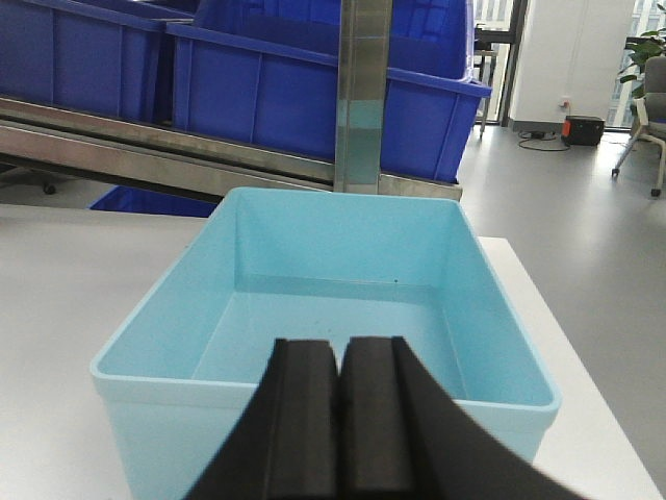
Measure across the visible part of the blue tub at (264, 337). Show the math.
True size ≈ 25.9 cm
Endpoints: (96, 355), (520, 310)
Size in the image = √((520 - 96)² + (355 - 310)²) = 426 px
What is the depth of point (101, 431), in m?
0.37
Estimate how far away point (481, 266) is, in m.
0.42
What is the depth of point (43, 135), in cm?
74.8
